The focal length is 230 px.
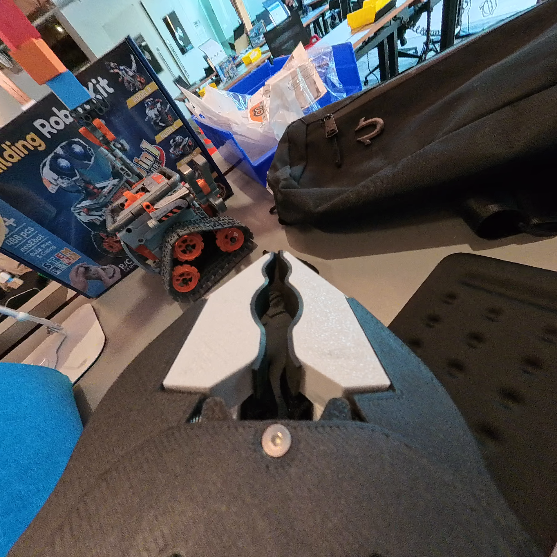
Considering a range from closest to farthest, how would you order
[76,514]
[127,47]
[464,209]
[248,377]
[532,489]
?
[76,514], [248,377], [532,489], [464,209], [127,47]

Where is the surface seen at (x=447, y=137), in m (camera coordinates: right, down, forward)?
(0.124, -0.104, 0.172)

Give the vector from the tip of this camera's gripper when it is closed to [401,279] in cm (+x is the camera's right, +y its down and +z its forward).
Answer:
(10.5, 1.6, 4.9)

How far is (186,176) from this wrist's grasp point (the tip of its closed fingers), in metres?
0.128

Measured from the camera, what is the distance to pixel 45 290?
0.563 metres

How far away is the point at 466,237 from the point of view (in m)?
0.198

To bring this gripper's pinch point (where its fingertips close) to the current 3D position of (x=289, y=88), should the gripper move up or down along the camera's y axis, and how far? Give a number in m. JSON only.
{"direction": "up", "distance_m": 0.231}

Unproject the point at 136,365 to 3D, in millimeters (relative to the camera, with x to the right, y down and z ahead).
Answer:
(-42, 26, 69)

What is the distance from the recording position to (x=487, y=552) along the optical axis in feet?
0.119

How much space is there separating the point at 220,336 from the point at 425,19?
3.526 m

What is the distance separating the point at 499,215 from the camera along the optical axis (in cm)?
17.8

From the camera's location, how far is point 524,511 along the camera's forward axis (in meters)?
0.095

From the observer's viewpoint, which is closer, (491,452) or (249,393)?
(249,393)

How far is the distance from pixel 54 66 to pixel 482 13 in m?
4.021

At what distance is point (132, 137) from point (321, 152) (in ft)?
0.868

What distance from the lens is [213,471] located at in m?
0.045

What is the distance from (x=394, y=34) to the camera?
2182 millimetres

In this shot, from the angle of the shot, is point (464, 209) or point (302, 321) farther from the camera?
point (464, 209)

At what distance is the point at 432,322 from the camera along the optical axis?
0.508ft

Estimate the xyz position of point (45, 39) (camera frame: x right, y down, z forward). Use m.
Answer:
(-4.534, -4.641, 4.546)

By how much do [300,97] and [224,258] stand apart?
0.236 meters

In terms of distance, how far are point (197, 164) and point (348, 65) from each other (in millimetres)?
296

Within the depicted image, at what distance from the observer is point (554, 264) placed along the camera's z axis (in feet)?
0.527

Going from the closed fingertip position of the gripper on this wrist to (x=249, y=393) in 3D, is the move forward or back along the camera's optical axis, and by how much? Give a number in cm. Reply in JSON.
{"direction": "back", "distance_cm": 7.6}

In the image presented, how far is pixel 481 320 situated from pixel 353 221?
0.157 metres

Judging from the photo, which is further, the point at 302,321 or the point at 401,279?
the point at 401,279

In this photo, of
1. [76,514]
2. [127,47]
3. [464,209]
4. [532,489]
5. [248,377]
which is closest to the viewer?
[76,514]
